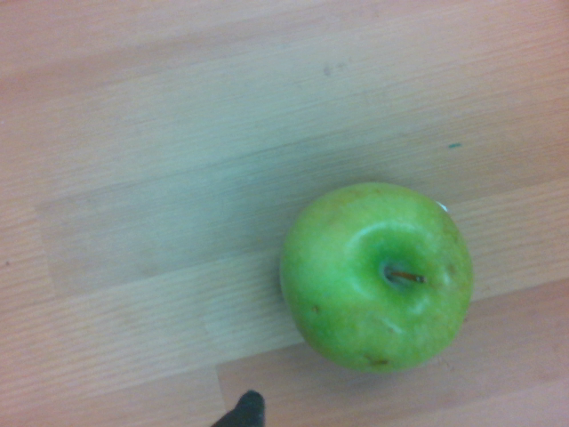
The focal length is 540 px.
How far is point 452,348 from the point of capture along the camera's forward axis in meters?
0.22

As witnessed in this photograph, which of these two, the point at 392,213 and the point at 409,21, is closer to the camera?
the point at 392,213

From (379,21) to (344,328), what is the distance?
0.13m

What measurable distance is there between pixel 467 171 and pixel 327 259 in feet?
0.28

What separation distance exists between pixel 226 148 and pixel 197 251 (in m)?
0.04

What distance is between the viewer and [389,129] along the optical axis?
22.3 centimetres

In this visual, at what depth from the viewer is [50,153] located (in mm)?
216

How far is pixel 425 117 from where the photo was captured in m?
0.22

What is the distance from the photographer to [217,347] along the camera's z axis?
21.6 centimetres

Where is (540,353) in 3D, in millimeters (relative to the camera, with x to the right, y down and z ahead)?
(104, 59, 222)

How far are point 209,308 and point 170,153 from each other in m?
0.06

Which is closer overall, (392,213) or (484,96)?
(392,213)

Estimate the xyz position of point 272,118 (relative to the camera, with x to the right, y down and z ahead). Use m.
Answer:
(-0.005, -0.037, 0.221)

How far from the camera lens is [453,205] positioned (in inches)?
8.76

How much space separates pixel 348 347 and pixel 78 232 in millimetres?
116

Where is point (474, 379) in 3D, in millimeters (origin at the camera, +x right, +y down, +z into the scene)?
(76, 69, 220)

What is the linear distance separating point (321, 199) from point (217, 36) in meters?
0.08

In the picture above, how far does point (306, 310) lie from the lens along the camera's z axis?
180 millimetres

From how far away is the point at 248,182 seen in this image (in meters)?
0.22

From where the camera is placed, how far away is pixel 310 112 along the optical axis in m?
0.22
